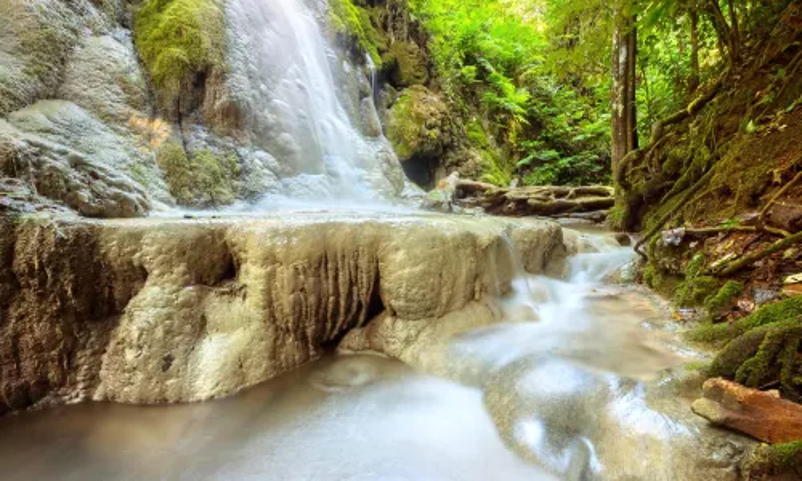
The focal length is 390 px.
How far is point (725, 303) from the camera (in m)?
2.91
